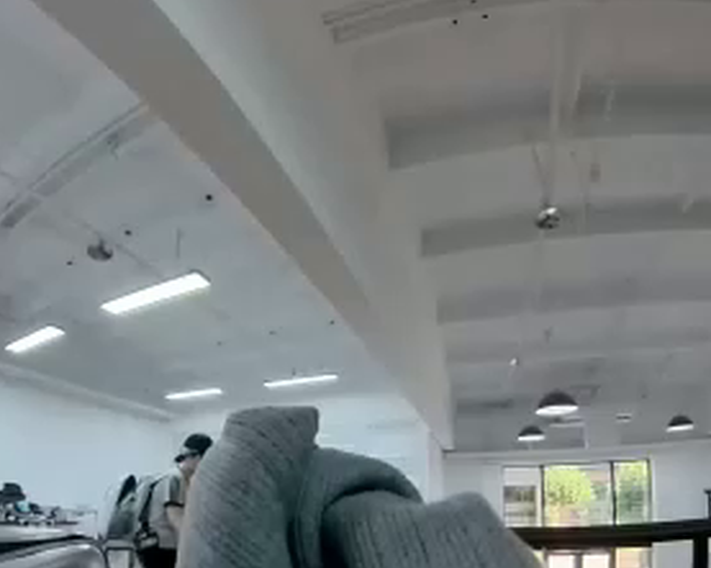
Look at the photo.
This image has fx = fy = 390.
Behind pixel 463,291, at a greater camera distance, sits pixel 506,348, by 2.9 feet.
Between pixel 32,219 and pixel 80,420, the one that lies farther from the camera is pixel 80,420.
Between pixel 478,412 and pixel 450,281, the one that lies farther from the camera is pixel 478,412.
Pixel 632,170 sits 10.4 feet from the camera.
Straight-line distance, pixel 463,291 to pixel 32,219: 15.9 feet.
